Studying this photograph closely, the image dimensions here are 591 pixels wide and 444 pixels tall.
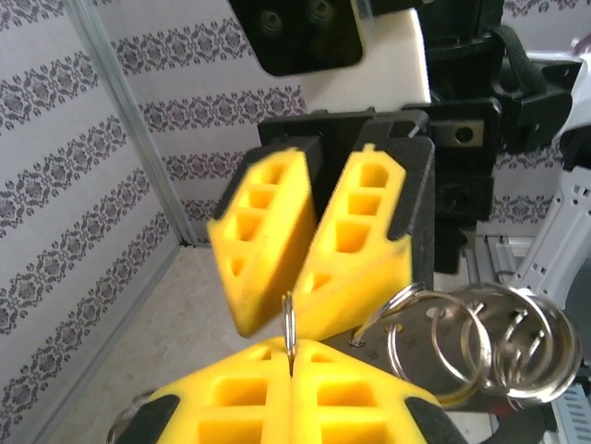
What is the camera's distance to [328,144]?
0.479 feet

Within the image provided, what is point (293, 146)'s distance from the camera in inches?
5.50

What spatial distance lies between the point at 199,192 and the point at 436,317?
0.910 m

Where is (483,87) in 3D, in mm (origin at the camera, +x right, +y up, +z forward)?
(109, 77, 202)

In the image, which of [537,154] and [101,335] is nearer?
[537,154]

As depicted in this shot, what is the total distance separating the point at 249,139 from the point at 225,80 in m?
0.133

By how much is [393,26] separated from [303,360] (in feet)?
0.356

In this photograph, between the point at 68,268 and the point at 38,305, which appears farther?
the point at 68,268

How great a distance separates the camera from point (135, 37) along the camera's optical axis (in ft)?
2.393

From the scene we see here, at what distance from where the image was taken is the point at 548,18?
543mm

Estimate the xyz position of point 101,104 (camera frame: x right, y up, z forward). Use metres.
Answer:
(-0.407, 0.259, 0.779)

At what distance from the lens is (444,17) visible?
169 millimetres

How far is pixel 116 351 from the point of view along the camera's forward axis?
749 millimetres

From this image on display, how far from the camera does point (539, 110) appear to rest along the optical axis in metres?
0.209

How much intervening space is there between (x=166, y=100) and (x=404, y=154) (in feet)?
2.621

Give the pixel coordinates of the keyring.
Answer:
(288, 326)

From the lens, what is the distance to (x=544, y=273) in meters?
0.442

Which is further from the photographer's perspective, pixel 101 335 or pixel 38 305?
pixel 101 335
